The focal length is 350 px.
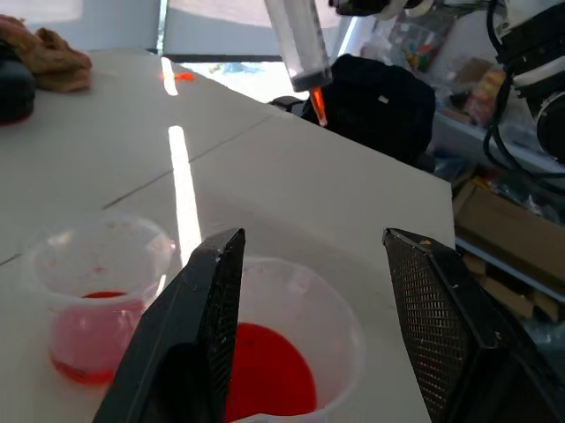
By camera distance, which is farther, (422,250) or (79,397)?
(79,397)

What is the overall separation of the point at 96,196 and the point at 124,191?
0.03m

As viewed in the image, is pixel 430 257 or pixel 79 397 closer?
pixel 430 257

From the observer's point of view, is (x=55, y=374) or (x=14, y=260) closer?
(x=55, y=374)

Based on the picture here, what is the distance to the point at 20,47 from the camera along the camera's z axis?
484 millimetres

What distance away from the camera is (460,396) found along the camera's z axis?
0.201 ft

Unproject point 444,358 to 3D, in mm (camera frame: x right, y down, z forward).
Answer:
(31, 28, 66)

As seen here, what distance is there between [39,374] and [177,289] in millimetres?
215

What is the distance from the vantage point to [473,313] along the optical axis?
6.1 centimetres

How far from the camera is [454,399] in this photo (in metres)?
0.06

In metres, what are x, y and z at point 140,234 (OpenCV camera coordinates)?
(-0.097, 0.014, 0.238)

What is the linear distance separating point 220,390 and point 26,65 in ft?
1.99

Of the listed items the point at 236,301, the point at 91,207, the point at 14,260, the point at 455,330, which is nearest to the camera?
the point at 455,330

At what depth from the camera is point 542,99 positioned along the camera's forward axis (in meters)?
0.29

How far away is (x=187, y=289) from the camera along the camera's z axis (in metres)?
0.07

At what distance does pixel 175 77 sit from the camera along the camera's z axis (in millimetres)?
745

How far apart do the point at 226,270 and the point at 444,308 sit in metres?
0.04

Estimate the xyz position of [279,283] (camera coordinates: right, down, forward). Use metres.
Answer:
(-0.002, 0.042, 0.212)

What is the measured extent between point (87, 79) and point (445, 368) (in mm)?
657

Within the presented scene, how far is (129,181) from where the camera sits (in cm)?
40.7

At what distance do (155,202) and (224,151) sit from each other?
17.7 centimetres

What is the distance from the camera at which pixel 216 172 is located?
480 millimetres

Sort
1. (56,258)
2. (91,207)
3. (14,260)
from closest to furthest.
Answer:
(56,258)
(14,260)
(91,207)
